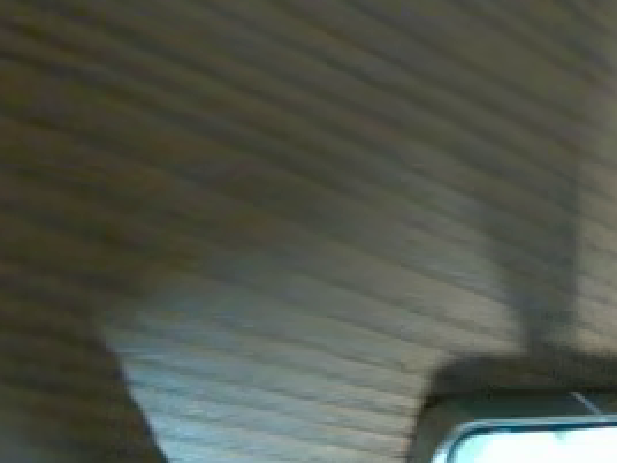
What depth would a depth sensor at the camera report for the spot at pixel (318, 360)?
approx. 3.8 inches
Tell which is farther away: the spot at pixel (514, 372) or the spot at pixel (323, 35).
the spot at pixel (514, 372)
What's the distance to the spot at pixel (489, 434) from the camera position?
approx. 3.9 inches
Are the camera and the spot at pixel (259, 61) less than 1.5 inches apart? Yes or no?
no
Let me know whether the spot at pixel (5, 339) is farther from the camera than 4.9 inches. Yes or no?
no
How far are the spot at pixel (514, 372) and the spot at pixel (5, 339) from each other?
approx. 2.7 inches
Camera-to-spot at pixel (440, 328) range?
approx. 4.0 inches
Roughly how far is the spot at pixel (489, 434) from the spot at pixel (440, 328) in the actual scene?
approx. 0.6 inches
